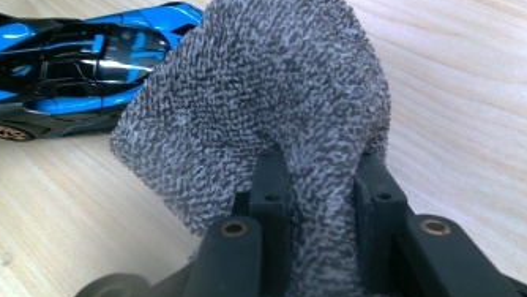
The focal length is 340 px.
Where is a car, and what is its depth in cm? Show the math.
Location: (48, 84)
Opposite edges: (74, 19), (79, 131)
Size in pixels = √((79 - 74)² + (131 - 19)²) = 112 px
Actual size ≈ 5.8 cm
Distance from the camera = focal length × actual size / size in pixels = 340 × 5.8 / 112 = 17.6 cm
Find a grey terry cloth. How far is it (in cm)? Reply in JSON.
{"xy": [270, 78], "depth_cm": 8.9}
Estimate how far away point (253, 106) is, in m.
0.09
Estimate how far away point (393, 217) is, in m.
0.07
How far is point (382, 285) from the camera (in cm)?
7.4
